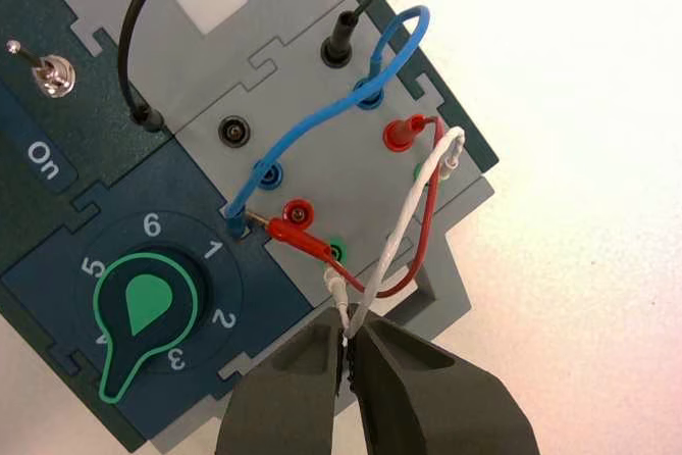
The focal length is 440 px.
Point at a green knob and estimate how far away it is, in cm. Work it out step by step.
Location: (140, 317)
Edges: (100, 329), (195, 323)
Span in pixels = sqrt((195 - 100)**2 + (329 - 323)**2) = 95 px
True span ~ 3.8 cm
Depth = focal length * true span / span in pixels = 440 * 3.8 / 95 = 17.6 cm
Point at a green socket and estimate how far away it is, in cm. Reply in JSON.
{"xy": [337, 248], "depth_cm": 19.9}
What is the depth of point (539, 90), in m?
0.284
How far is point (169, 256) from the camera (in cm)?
17.8
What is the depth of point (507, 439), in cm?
7.0
